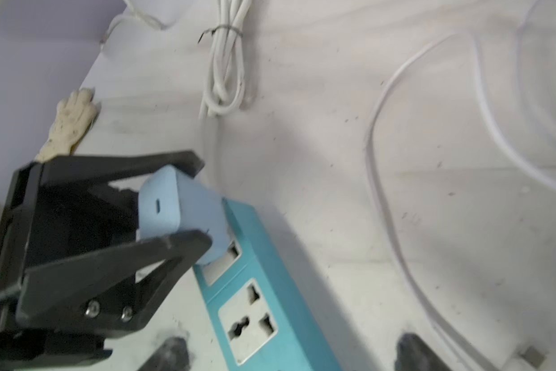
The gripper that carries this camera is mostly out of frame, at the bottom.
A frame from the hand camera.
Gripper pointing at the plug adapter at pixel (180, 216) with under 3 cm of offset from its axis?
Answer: No
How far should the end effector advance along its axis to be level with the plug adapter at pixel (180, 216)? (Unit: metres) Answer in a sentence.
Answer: The approach-axis offset between the TCP and the plug adapter at pixel (180, 216) is 0.071 m.
